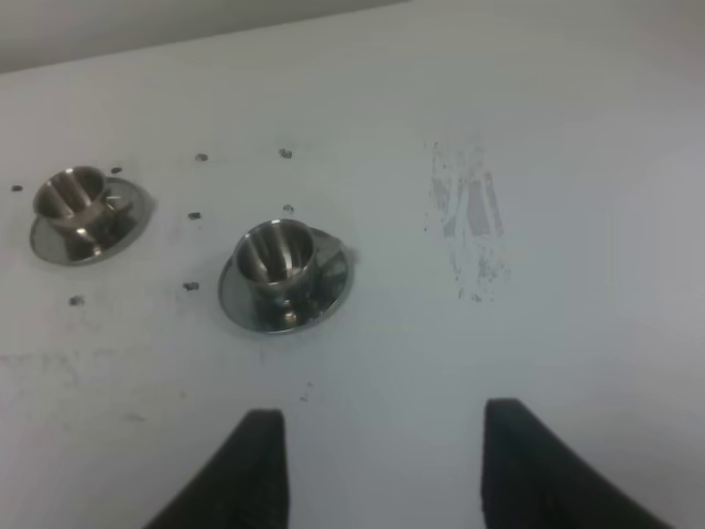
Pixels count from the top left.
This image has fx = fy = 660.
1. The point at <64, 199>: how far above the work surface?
3.2 centimeters
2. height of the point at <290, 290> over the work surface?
2.6 centimeters
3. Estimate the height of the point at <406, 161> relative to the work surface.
0.0 centimeters
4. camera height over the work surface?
36.1 centimeters
